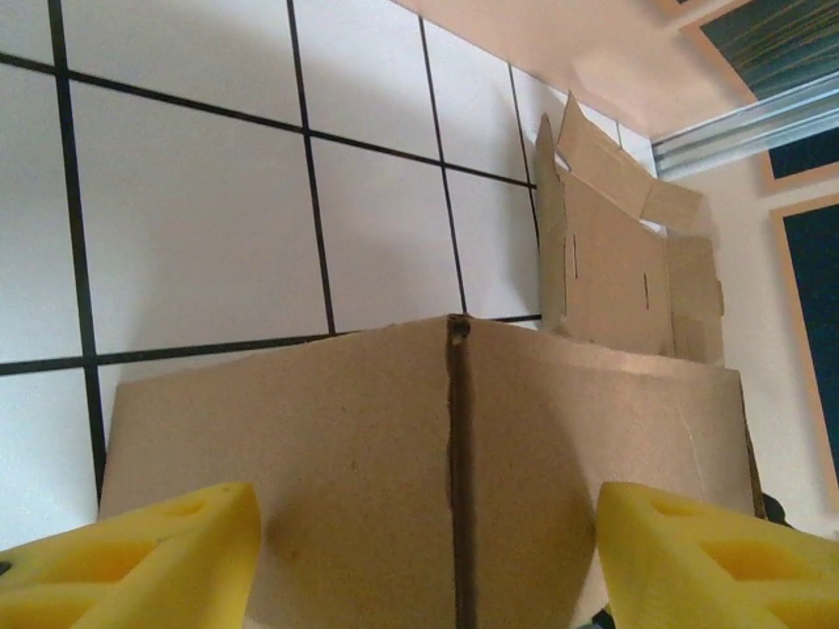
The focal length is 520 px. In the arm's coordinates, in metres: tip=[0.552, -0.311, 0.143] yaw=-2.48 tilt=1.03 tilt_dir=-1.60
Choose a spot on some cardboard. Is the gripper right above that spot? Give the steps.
Cardboard: at (424, 457)
Spot straight below the gripper: (424, 506)
Error right in the image ~ -0.016 m
Error up in the image ~ 0.009 m
Image right, in the arm's axes = (cos(yaw), sin(yaw)) = (cos(-2.48), sin(-2.48)) = (-0.789, -0.614)
Image up, in the arm's axes = (-sin(yaw), cos(yaw)) = (0.614, -0.789)
Move = error right * image right + error up * image up = -0.016 * (-0.789, -0.614) + 0.009 * (0.614, -0.789) = (0.018, 0.003) m
Target = tip + move = (0.552, -0.311) + (0.018, 0.003) = (0.570, -0.308) m
Length of the move = sqrt(0.018**2 + 0.003**2) = 0.018 m
Lined up (within 0.02 m)? 0.018 < 0.02, so yes
